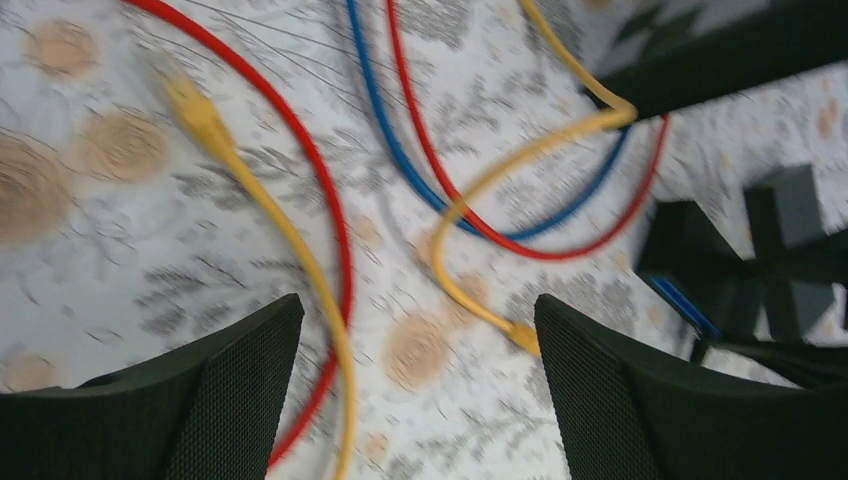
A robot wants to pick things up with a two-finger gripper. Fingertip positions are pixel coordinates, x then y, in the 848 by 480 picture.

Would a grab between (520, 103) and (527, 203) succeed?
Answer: Yes

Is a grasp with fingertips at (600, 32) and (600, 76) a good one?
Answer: No

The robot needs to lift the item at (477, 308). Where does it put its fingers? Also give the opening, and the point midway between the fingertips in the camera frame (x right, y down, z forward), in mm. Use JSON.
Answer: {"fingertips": [[490, 141], [593, 154]], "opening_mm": 69, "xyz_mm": [58, -47, 208]}

